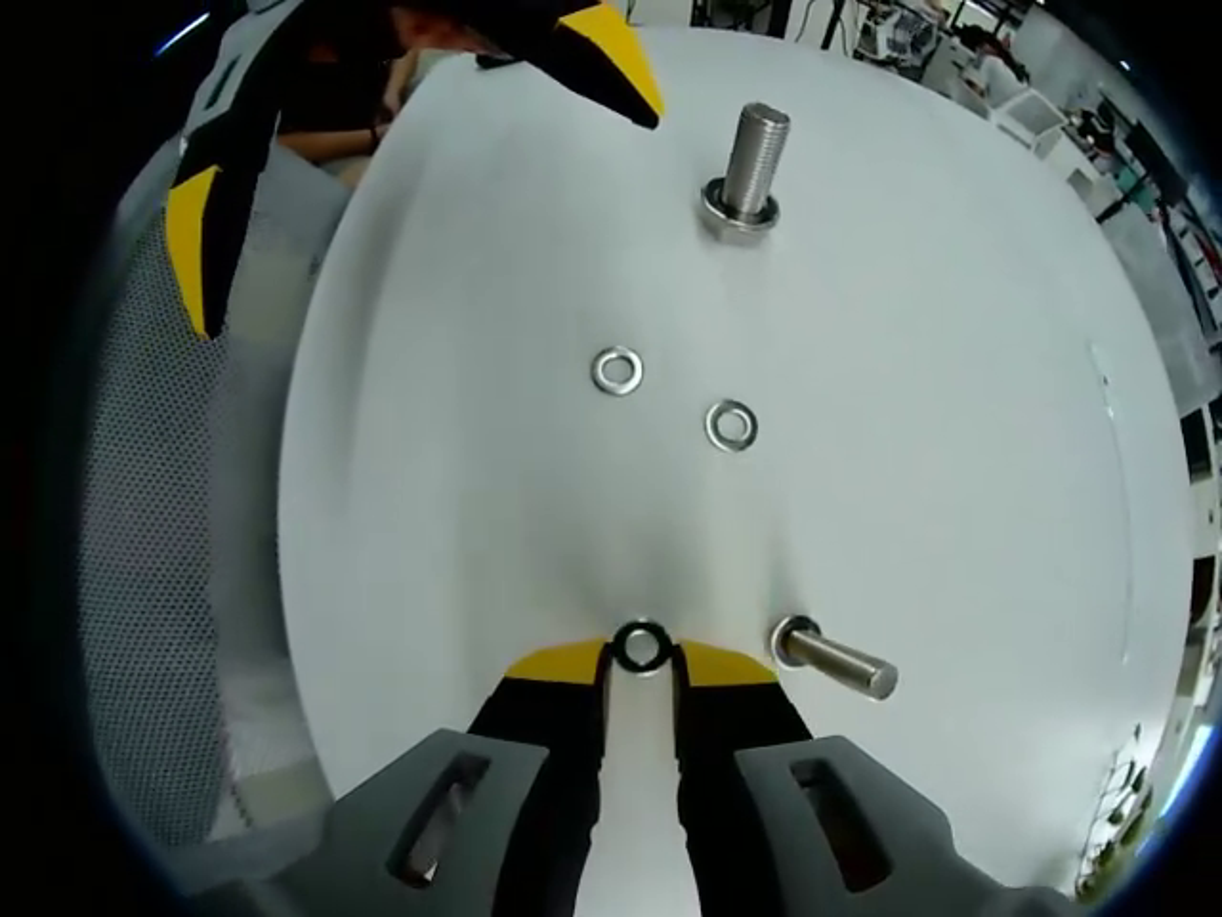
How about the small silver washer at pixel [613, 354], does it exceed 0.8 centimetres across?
Yes
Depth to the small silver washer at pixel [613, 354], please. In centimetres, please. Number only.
14.8
